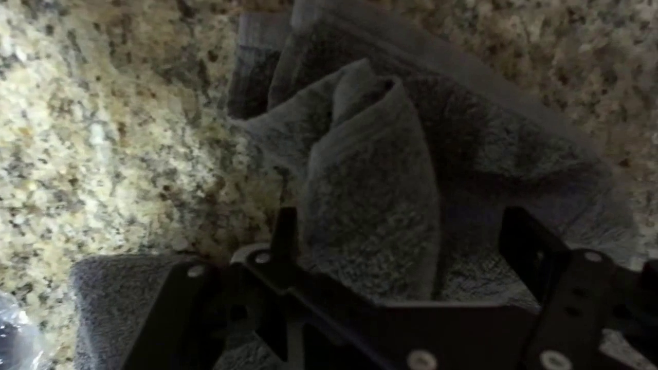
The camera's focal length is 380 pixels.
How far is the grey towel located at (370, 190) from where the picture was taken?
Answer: ~14.0 centimeters
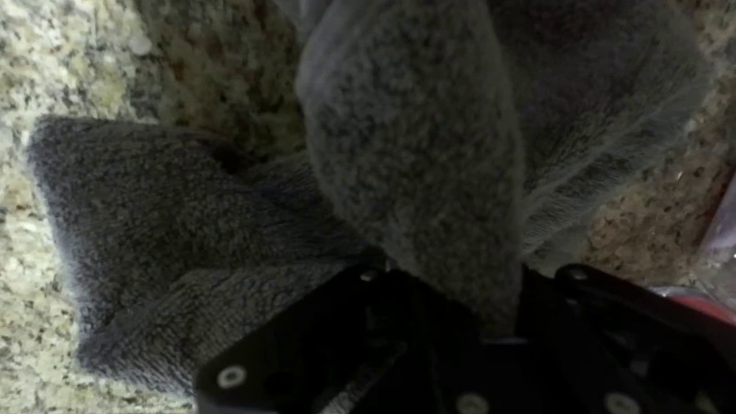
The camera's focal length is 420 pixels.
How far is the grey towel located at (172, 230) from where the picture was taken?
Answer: ~16.3 centimeters
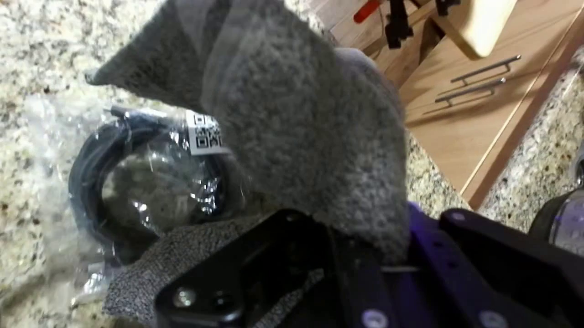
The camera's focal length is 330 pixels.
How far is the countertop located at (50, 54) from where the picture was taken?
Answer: ~29.6 centimeters
